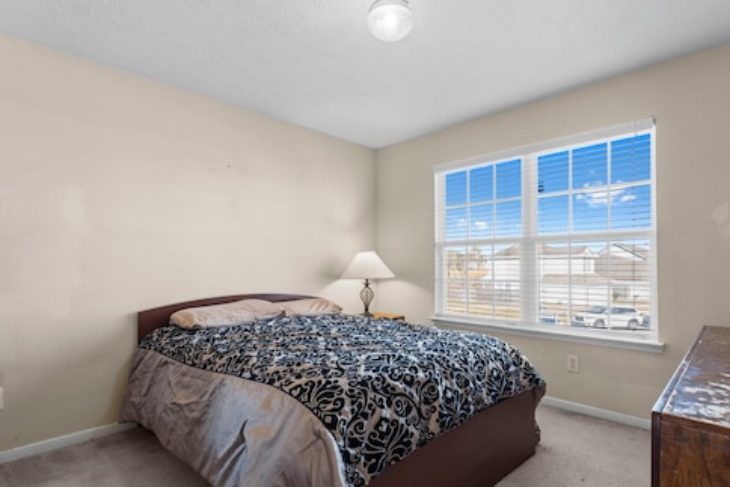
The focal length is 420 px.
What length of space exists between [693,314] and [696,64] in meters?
1.54

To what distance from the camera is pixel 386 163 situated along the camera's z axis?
4.50 metres

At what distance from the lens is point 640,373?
2685 mm

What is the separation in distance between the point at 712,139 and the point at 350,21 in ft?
7.36

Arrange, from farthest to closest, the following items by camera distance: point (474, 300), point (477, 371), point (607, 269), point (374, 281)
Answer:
point (374, 281)
point (474, 300)
point (607, 269)
point (477, 371)

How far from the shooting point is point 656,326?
8.69 ft

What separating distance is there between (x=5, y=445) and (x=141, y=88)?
2.33 metres

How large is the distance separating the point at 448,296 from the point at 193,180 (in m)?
2.41

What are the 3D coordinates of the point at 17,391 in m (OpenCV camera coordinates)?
(-1.98, 0.85, 2.38)

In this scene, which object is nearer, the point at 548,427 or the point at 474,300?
the point at 548,427

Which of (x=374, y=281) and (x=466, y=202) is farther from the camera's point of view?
(x=374, y=281)

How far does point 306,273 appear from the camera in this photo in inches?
153

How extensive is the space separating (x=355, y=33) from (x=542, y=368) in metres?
2.70

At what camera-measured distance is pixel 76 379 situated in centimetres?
259

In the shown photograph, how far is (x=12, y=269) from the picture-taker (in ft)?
7.88

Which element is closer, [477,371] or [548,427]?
[477,371]

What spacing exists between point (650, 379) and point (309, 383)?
239cm

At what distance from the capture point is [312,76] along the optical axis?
115 inches

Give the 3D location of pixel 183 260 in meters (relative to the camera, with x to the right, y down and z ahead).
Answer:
(-1.33, 0.13, 3.09)

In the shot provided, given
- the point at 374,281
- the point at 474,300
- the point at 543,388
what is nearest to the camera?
the point at 543,388

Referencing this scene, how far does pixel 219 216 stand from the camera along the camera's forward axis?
331 centimetres

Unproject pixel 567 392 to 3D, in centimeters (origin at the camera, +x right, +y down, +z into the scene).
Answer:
(152, 112, 303)

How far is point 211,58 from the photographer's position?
2701 millimetres
